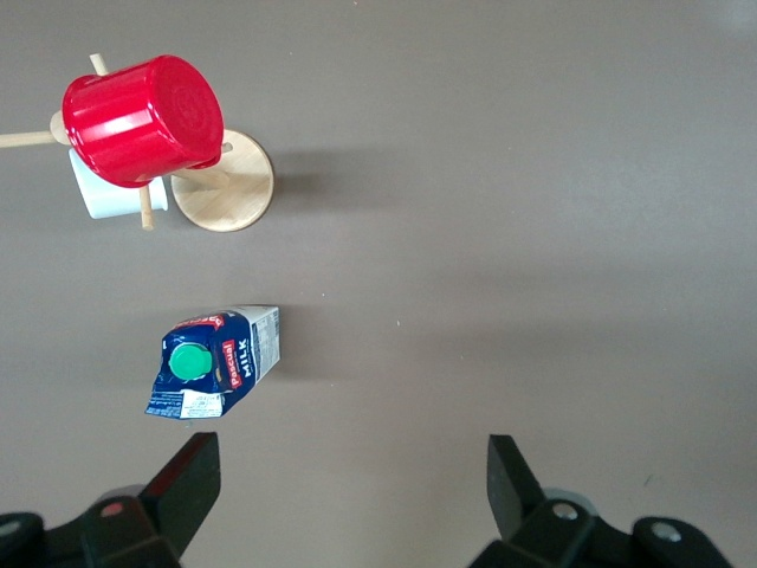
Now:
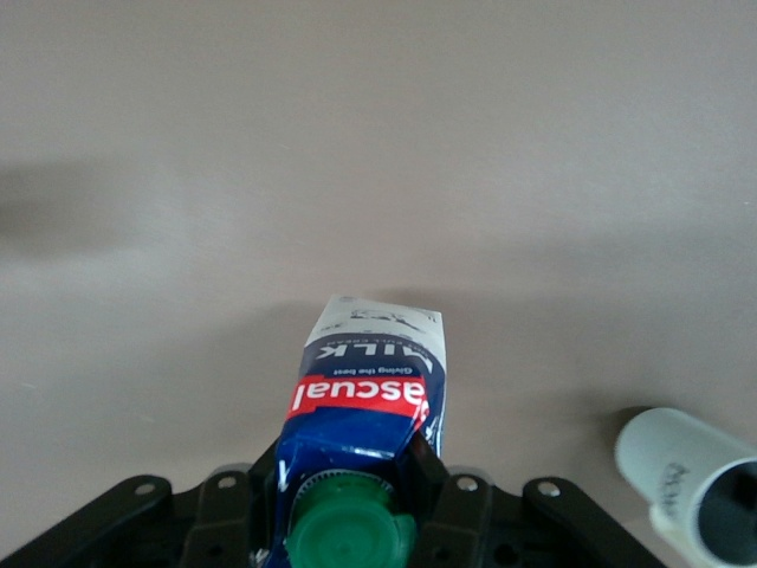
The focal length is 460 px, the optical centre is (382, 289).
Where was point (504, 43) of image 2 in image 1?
[662, 88]
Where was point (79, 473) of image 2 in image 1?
[348, 356]
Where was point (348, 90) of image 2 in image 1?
[555, 114]
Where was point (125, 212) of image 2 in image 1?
[401, 184]
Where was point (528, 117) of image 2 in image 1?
[672, 139]
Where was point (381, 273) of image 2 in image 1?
[563, 237]
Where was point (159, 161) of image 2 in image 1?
[427, 152]
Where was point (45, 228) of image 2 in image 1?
[348, 191]
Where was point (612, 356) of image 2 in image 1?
[713, 306]
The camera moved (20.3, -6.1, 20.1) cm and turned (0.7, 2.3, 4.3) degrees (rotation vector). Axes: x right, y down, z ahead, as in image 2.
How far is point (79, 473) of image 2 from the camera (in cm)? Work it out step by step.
Same point in image 1: (348, 356)
Lens distortion: small
Without the rotation = (348, 356) rotated by (-0.7, -2.3, -4.3) degrees = (335, 365)
Shift in x = 335 - 79 = 256 px
Pixels from centre = 335 - 382 = -47 px
Depth = (focal length × move right - pixels from centre × move ahead) / shift = (460 × 20.3 - (-47) × 20.1) / 256 = (9338 - (-944.7)) / 256 = 10282.7 / 256 = 40.2 cm
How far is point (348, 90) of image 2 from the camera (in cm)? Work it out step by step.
Same point in image 1: (555, 114)
Lens distortion: small
Without the rotation = (555, 114) rotated by (-0.7, -2.3, -4.3) degrees = (520, 111)
Shift in x = 520 - 348 = 172 px
Pixels from centre = 520 - 382 = 138 px
Depth = (focal length × move right - pixels from centre × move ahead) / shift = (460 × 20.3 - 138 × 20.1) / 172 = (9338 - 2773.8) / 172 = 6564.2 / 172 = 38.2 cm
